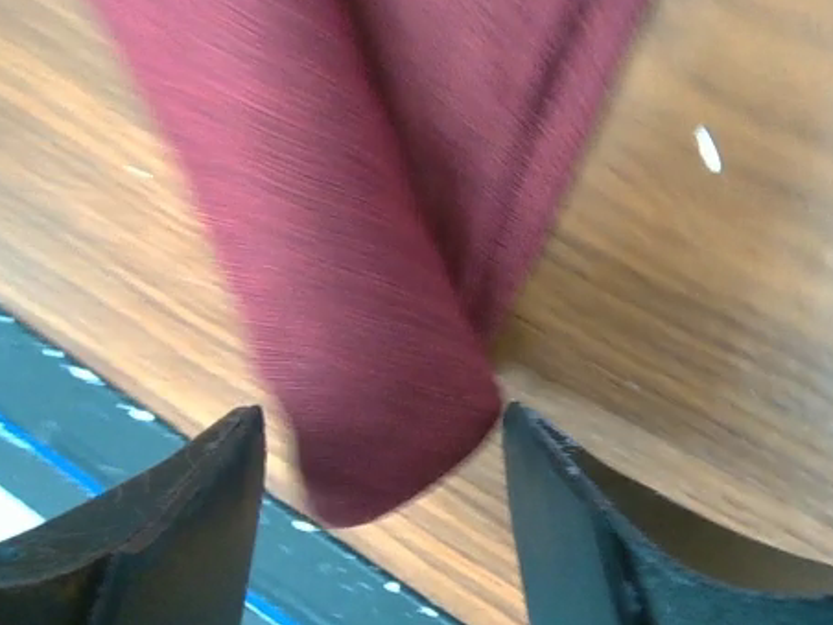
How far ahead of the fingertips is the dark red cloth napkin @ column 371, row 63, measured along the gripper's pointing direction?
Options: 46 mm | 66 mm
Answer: 46 mm
